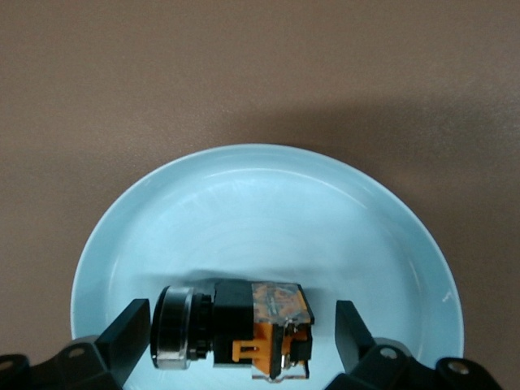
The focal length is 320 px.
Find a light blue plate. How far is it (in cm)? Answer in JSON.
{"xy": [252, 211], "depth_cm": 14.9}
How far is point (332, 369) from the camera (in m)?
0.16
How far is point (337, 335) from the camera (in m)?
0.15
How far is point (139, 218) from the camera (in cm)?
15.3
